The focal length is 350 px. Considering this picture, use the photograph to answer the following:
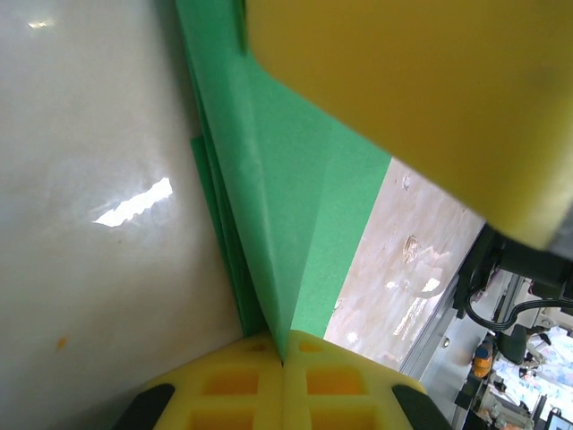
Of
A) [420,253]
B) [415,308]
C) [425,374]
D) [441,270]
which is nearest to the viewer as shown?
[420,253]

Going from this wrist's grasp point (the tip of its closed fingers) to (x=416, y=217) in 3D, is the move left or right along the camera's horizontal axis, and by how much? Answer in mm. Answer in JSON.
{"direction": "right", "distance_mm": 61}

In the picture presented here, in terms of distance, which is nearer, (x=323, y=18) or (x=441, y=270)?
(x=323, y=18)

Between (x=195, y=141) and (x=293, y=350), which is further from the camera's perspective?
(x=293, y=350)

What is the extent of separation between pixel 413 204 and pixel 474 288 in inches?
8.32

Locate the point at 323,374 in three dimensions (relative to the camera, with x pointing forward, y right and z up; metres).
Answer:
(0.072, 0.009, -0.032)

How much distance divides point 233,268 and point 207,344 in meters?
0.018

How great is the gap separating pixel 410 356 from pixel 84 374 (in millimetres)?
238

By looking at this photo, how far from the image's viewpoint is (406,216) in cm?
14.8

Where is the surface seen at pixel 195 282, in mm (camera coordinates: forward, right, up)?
(66, -16, -12)

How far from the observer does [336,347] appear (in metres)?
0.080

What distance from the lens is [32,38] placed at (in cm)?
3.7

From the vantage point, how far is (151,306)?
0.197 feet

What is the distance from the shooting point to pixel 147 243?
5.6cm

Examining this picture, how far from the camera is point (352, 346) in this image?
0.474 feet

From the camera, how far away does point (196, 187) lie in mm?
60

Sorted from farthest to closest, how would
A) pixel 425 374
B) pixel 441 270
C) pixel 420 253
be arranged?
pixel 425 374
pixel 441 270
pixel 420 253

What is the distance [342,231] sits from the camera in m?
0.106

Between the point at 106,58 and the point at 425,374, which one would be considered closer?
the point at 106,58

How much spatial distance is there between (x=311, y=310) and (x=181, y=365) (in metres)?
0.045

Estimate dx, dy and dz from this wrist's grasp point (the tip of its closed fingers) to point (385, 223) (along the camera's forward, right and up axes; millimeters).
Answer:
(38, 38, 32)

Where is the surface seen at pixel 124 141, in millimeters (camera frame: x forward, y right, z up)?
(48, -21, 10)

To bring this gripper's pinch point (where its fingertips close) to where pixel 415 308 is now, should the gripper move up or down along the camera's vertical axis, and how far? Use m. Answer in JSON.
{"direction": "down", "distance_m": 0.020}

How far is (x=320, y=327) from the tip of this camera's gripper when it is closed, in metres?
0.021

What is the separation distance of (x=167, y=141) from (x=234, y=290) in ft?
0.118

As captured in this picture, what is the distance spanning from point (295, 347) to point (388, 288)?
0.090 m

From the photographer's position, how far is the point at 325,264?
10.4cm
